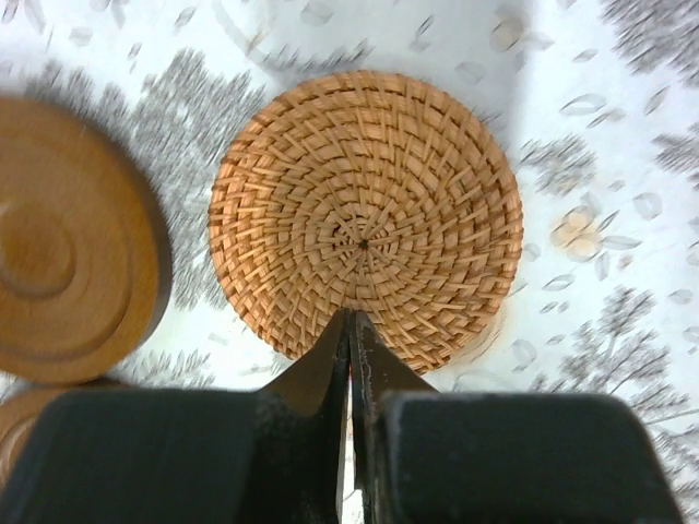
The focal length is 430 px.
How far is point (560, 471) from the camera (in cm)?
3.0
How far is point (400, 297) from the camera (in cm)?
14.9
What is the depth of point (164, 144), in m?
0.150
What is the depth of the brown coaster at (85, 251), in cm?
16.3
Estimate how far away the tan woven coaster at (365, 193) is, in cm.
14.4
